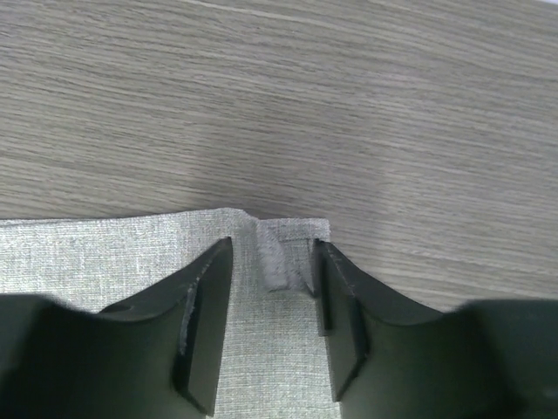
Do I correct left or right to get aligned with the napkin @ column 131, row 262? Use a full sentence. To reach the napkin @ column 131, row 262, the hand has to go left.
